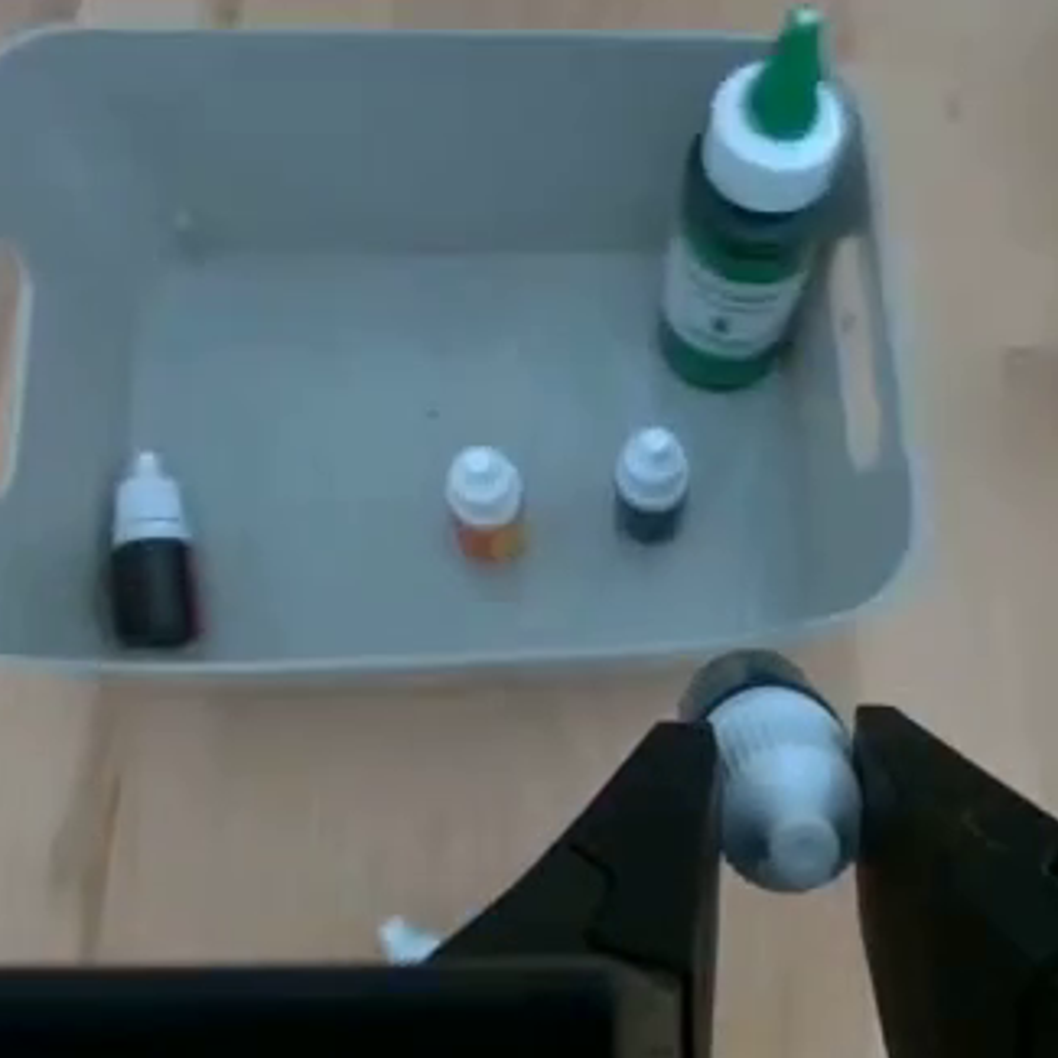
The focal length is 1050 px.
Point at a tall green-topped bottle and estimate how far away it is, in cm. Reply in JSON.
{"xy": [763, 157], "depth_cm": 20.6}
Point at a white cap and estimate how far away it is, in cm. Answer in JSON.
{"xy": [655, 460], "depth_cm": 25.4}
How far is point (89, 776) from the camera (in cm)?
25.2
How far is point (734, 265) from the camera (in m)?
0.23
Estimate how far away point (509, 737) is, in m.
0.27
